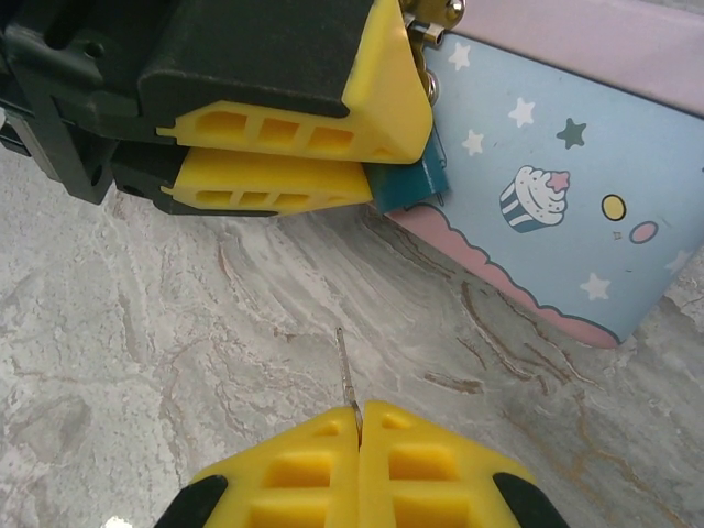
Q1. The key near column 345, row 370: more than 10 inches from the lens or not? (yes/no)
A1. No.

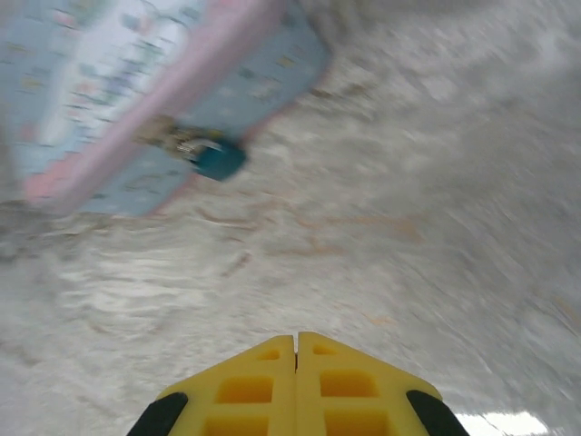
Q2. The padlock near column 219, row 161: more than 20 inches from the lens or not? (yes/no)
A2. No.

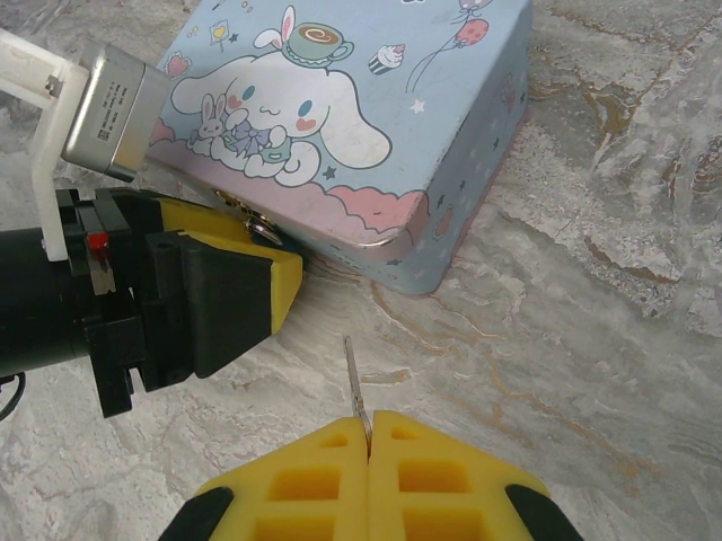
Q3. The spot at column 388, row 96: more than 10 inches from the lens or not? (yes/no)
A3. No.

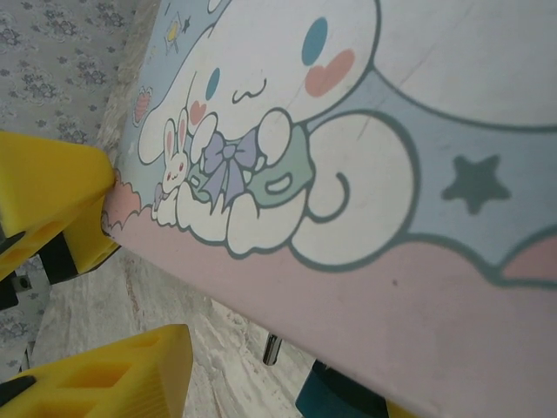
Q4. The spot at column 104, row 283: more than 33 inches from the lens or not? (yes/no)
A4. No.

